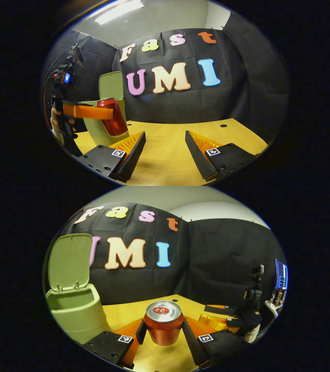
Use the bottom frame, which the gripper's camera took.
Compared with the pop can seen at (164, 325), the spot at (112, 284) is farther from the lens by 455 mm.
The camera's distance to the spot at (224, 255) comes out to 741 mm.
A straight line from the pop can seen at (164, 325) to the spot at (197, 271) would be 889 mm long.
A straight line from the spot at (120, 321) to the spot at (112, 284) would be 327 mm long.
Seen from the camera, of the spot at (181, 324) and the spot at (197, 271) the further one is the spot at (197, 271).
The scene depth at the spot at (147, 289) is 739 mm.
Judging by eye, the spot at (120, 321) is 383 mm from the camera.
